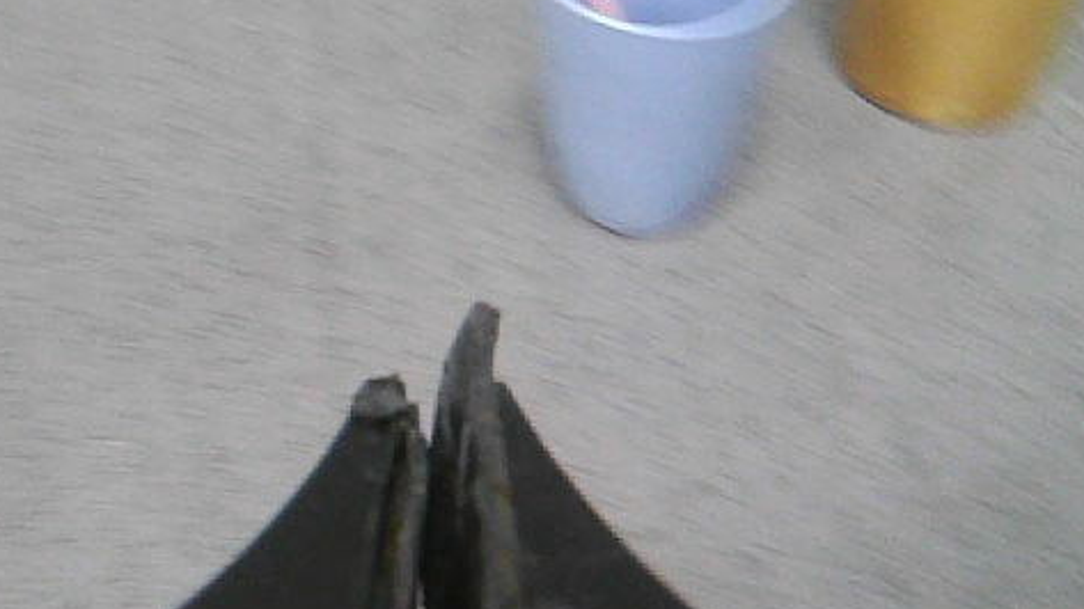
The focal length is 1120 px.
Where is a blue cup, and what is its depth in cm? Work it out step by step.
Pixel: (652, 90)
Edge pixels: (539, 16), (754, 95)
Size in the image = √((754 − 539)² + (95 − 16)²) = 229 px
Real size ≈ 7.5 cm
Depth = focal length × real size / size in the image = 1120 × 7.5 / 229 = 36.7 cm
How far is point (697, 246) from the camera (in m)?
0.412
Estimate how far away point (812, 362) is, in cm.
37.6
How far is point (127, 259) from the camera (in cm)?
41.8
